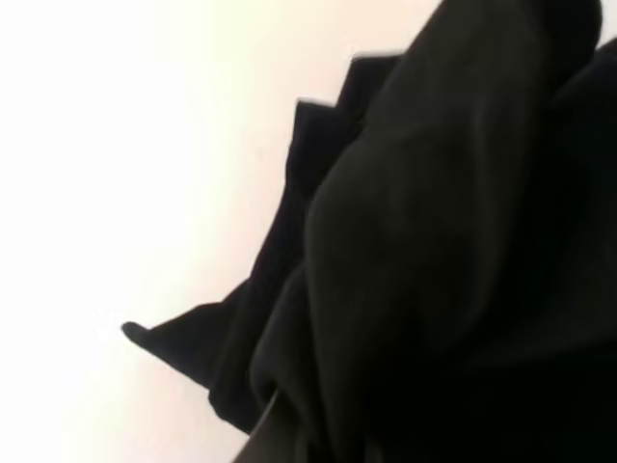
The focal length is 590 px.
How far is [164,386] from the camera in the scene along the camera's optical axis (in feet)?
0.866

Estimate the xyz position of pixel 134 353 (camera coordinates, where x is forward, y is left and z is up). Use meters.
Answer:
(0.267, 0.080, -0.055)

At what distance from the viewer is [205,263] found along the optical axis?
0.845ft

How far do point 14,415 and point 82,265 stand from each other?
0.269ft

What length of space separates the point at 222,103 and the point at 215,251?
0.064 m

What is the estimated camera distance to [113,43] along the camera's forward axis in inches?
10.34

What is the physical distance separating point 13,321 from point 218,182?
4.80 inches

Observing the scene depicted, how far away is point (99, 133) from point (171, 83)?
0.041m

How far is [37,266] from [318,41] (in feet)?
0.544

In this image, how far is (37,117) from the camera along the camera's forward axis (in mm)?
273

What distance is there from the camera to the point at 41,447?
0.282 meters

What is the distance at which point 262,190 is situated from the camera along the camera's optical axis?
0.823 feet

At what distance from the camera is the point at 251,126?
0.826ft

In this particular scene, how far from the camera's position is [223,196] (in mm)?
255

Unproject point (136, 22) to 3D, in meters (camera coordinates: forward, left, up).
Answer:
(0.259, 0.076, 0.092)

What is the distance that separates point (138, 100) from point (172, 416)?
0.141m

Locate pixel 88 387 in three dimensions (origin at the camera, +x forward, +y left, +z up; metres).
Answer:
(0.274, 0.103, -0.071)

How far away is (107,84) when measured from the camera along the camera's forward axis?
0.868ft
